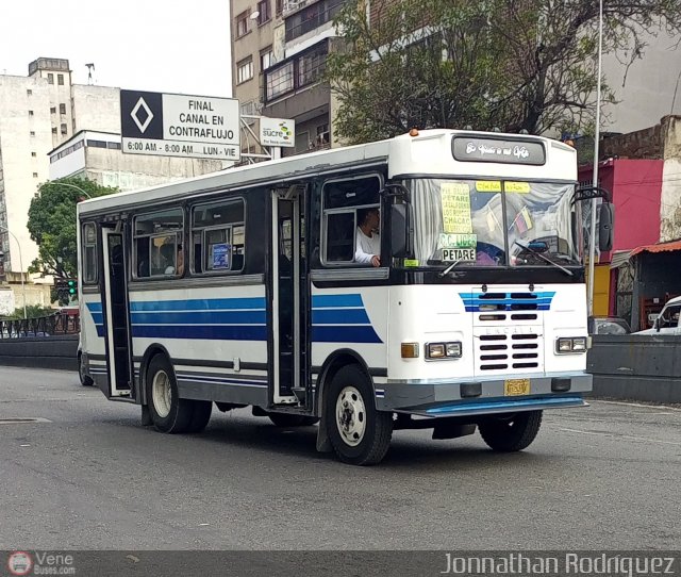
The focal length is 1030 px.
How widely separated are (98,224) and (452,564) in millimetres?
9735

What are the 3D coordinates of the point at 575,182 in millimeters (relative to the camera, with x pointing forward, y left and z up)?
(10344, -2354, 1062)

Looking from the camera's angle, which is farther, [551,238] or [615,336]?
[615,336]

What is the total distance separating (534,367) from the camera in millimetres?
9836

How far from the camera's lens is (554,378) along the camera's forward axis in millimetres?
9891

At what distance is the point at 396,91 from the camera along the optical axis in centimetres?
2753

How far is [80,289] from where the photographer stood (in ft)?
50.3

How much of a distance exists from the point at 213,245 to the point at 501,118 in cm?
1760

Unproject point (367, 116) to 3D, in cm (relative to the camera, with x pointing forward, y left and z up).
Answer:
(2817, -74, 470)

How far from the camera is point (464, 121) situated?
1088 inches

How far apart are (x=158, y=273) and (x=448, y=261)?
5146mm

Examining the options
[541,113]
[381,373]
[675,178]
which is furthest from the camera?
[675,178]

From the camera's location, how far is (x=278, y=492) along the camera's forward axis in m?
8.83

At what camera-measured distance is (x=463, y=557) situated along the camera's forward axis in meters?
6.36

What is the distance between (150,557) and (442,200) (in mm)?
4317

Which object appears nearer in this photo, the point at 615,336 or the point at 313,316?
the point at 313,316

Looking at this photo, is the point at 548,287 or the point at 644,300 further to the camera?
the point at 644,300

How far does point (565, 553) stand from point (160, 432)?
8.09 m

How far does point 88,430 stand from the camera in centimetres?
1381

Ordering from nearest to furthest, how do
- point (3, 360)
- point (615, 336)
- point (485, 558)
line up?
point (485, 558) → point (615, 336) → point (3, 360)

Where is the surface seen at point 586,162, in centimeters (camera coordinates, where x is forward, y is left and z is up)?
(3328, -795, 407)

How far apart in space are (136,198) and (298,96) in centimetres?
3206

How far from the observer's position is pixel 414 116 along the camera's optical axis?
27.6 meters
